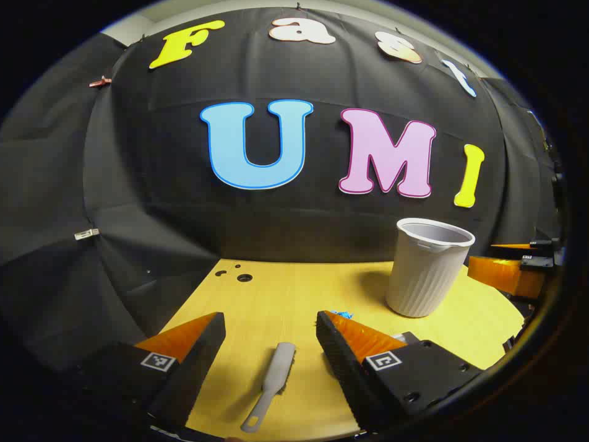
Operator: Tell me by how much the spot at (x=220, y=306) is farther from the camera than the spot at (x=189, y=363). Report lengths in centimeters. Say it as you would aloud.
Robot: forty-one centimetres
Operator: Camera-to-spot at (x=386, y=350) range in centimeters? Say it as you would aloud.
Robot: eight centimetres
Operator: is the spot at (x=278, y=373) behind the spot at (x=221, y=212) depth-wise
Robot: no
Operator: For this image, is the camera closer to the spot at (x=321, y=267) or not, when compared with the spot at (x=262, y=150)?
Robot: no
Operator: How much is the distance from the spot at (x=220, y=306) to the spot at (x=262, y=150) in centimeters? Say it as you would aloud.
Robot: fifty-three centimetres
